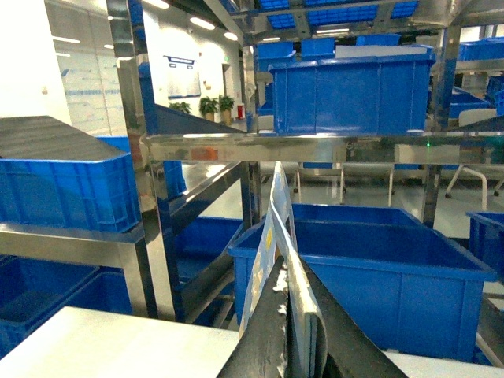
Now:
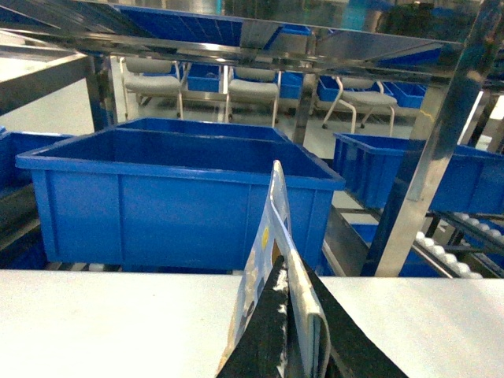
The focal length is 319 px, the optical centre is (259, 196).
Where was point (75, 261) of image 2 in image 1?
hidden
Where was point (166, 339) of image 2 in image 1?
out of view
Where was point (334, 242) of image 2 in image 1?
[486, 331]
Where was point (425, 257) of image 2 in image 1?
out of view
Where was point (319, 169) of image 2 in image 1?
[465, 260]
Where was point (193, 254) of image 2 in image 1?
hidden
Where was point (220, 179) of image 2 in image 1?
[377, 269]
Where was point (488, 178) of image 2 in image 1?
out of view
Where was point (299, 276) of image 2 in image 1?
on the gripper
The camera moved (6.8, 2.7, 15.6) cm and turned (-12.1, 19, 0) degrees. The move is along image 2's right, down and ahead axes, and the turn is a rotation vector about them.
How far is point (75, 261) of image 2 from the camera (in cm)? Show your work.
Match in image 1: hidden, so can't triangulate
Depth by eye ≈ 49.9 cm
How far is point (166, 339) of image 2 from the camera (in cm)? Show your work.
Match in image 1: out of view, so can't triangulate
Depth by eye ≈ 35.4 cm
